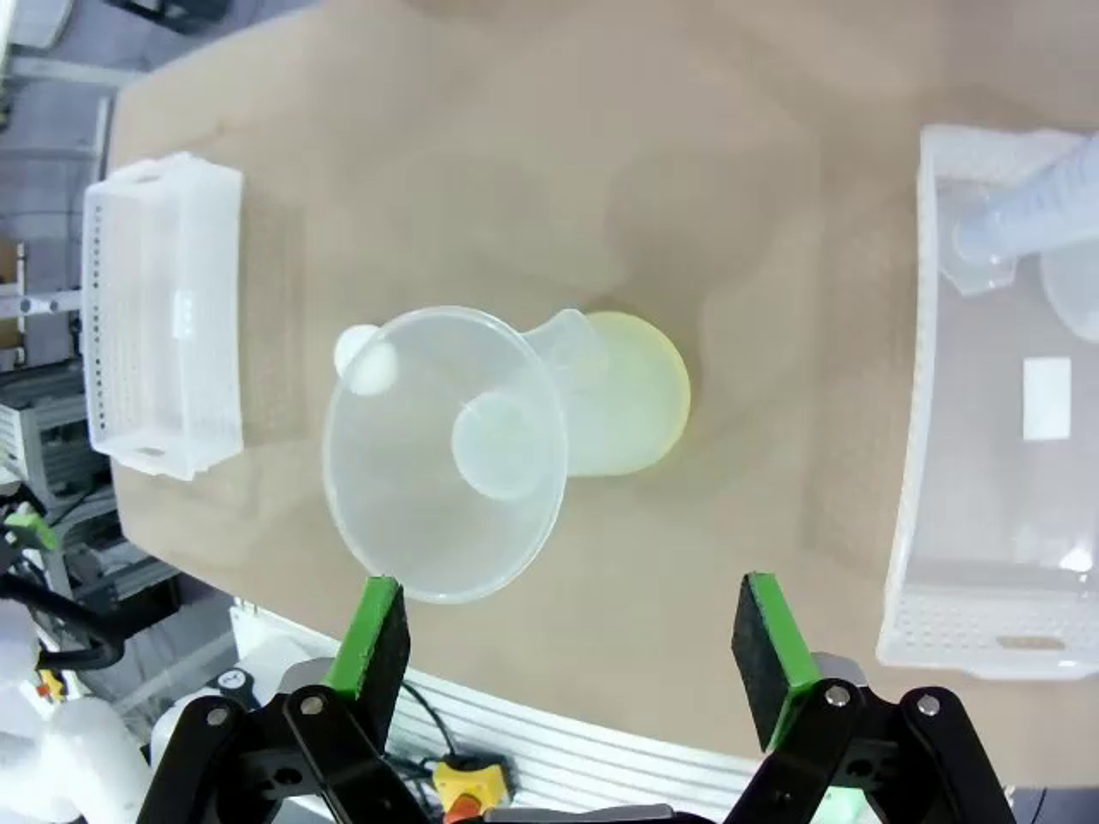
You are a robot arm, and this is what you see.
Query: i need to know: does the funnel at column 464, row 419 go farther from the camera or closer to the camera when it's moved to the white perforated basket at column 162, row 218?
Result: farther
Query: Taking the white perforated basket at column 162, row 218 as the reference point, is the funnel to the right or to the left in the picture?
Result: right
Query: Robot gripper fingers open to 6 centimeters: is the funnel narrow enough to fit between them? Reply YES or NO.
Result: NO
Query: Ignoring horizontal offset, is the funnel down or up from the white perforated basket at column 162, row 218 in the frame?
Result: down
